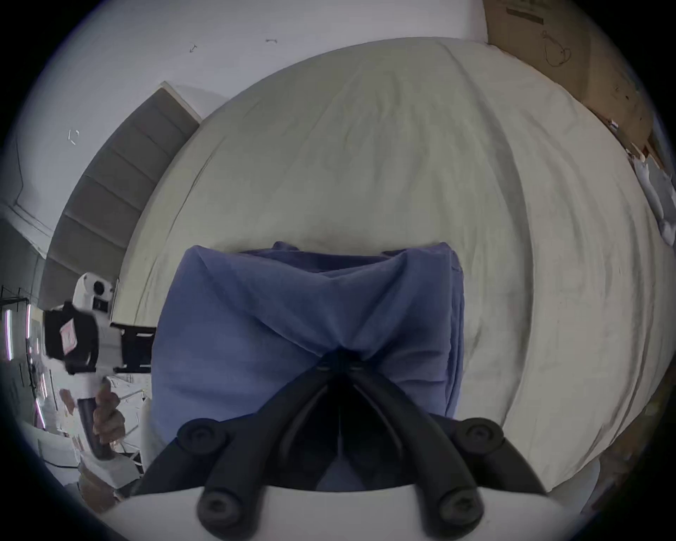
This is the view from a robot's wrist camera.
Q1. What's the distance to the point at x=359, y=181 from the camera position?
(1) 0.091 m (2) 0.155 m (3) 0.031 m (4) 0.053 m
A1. 2

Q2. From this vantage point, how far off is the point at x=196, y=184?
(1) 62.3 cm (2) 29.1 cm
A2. 2

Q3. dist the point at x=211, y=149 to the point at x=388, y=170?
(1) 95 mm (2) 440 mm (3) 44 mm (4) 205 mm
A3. 2

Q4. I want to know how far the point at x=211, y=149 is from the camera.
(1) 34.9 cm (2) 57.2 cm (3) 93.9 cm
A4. 1

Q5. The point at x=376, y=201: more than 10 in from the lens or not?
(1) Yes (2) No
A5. 2

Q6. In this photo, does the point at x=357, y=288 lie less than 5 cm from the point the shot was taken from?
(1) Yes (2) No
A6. 2

